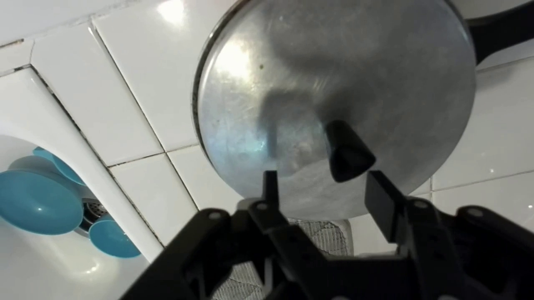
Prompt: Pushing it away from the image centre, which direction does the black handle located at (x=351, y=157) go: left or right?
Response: Right

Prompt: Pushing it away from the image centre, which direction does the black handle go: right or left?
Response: Right

